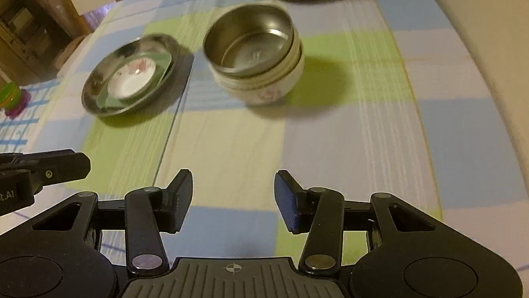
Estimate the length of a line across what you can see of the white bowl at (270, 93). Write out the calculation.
Physical size ≈ 8.8 cm
Edge pixels: (239, 99), (303, 70)
Size in pixels = √((303 − 239)² + (99 − 70)²) = 70 px
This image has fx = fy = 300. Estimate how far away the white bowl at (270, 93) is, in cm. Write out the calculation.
Depth = focal length × physical size ÷ size in pixels = 300 × 8.8 ÷ 70 = 37.7 cm
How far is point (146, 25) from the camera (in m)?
0.704
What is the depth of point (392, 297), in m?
0.042
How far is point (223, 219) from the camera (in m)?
0.318
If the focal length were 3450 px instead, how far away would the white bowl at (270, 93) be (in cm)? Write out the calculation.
Depth = focal length × physical size ÷ size in pixels = 3450 × 8.8 ÷ 70 = 433.7 cm
